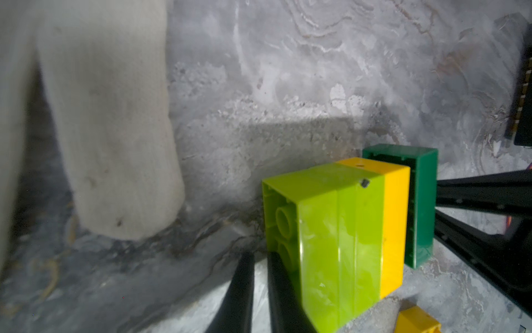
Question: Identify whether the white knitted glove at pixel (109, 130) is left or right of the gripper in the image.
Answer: Left, as far as I can tell.

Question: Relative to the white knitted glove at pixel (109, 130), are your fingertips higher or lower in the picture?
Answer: The fingertips are lower in the picture.

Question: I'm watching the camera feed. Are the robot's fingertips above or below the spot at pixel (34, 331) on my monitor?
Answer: In the picture, the robot's fingertips are above the spot at pixel (34, 331).

